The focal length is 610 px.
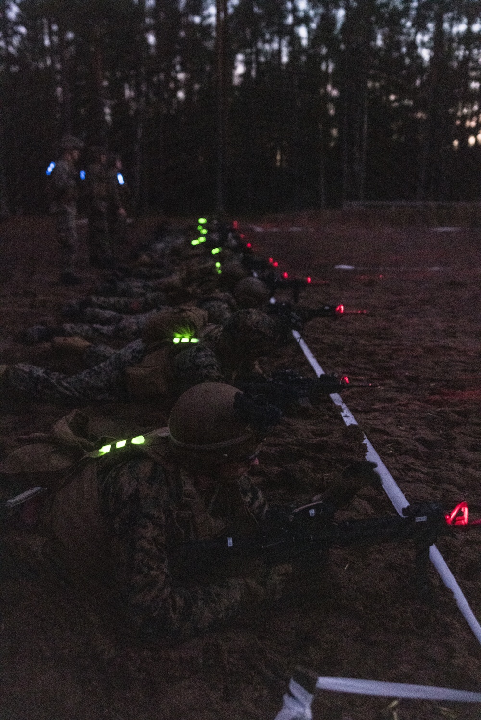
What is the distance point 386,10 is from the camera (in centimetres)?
3039

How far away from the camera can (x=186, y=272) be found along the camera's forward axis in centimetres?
814

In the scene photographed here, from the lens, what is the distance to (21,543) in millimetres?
2723

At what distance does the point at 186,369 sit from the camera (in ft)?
14.6

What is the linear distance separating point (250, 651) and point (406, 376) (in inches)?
150

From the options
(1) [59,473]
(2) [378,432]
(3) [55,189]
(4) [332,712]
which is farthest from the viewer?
(3) [55,189]

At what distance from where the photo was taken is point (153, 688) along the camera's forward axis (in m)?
2.30

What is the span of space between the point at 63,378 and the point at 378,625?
3.41 m

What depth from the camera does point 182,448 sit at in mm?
2283

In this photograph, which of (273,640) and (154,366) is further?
(154,366)

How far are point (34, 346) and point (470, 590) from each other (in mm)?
5418

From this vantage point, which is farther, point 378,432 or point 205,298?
point 205,298

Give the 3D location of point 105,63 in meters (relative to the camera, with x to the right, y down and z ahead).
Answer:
(-6.86, -15.05, 30.91)

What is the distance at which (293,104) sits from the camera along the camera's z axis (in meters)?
31.2

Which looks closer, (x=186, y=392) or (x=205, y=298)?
(x=186, y=392)

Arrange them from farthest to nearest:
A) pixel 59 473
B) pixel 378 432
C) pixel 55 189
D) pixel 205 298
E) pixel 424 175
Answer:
pixel 424 175, pixel 55 189, pixel 205 298, pixel 378 432, pixel 59 473

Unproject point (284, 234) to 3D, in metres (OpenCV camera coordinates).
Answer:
(1.50, -4.25, 20.64)

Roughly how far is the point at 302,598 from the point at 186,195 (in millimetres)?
32794

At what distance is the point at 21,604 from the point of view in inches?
106

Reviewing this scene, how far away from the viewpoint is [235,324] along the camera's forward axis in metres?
4.54

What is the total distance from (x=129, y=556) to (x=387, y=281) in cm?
993

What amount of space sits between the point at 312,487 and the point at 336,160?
1274 inches

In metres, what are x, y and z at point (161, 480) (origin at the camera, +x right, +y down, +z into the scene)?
(-0.30, 0.46, 2.33)
